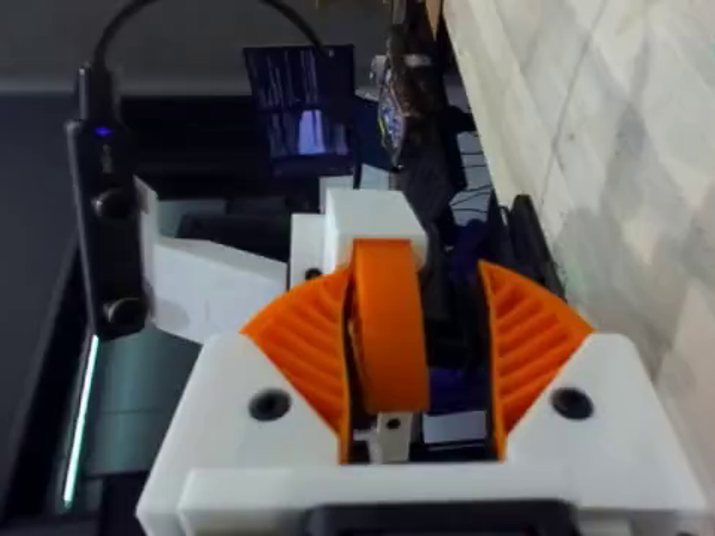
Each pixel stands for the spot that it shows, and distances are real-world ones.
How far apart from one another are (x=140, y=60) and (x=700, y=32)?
2.777 m

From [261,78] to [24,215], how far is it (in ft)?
5.892

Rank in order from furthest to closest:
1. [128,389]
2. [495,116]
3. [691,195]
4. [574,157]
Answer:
[128,389]
[495,116]
[574,157]
[691,195]

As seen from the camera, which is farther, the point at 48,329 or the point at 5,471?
the point at 48,329

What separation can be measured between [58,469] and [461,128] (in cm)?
259.8

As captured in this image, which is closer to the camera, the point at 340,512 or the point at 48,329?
the point at 340,512

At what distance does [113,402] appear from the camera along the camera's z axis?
325.9 centimetres

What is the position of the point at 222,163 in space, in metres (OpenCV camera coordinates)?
(-0.676, -0.533, 2.825)

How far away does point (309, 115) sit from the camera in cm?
169.8

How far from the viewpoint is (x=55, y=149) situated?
9.356 feet

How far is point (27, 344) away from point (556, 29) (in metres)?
2.869

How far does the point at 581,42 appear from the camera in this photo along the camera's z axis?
0.341 m

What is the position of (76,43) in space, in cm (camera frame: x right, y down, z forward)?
(-130.4, -105.1, 265.8)

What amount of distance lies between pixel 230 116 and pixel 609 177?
9.004 feet

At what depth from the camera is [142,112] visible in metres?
2.824

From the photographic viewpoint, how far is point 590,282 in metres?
0.345

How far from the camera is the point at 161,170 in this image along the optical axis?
282.6 cm

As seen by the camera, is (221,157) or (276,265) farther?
(221,157)

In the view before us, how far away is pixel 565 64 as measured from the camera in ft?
1.210

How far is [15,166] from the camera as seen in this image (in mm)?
2823

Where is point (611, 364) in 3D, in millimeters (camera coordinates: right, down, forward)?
(59, 22, 122)

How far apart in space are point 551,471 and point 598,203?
10.70 inches

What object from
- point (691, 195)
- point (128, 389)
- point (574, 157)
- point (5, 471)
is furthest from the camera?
point (128, 389)
